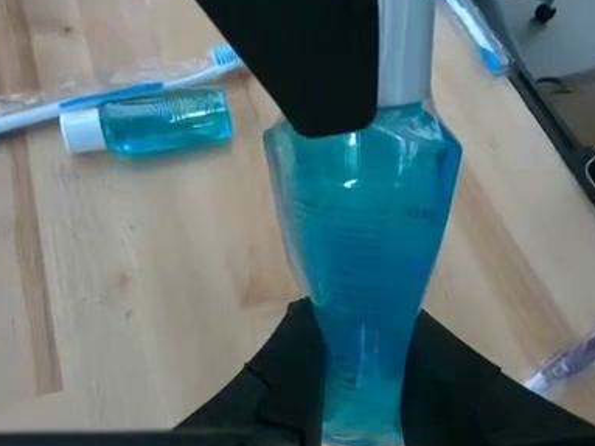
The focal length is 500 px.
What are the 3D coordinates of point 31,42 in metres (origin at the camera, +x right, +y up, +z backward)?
(-0.167, 0.113, -0.322)

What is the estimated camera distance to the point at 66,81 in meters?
0.310

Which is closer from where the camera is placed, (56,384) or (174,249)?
(56,384)

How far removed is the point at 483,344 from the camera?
0.844 ft

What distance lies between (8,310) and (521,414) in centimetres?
24.3

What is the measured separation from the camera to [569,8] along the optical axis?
181.4 cm

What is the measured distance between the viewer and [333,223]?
0.262 ft

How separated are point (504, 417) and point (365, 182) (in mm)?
38

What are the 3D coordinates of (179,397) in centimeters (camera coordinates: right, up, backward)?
(-5.4, -8.0, -22.8)

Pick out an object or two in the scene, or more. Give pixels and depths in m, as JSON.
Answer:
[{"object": "teal tube", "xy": [364, 280], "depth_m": 0.082}]

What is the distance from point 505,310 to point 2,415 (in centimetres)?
24.9

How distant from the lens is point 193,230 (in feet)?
0.888

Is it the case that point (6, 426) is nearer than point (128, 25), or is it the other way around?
point (6, 426)

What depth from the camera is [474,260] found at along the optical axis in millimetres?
282

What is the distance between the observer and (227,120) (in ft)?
0.980

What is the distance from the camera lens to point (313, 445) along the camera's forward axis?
70mm

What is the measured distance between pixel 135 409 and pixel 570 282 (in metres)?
0.241

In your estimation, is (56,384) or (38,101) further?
(38,101)
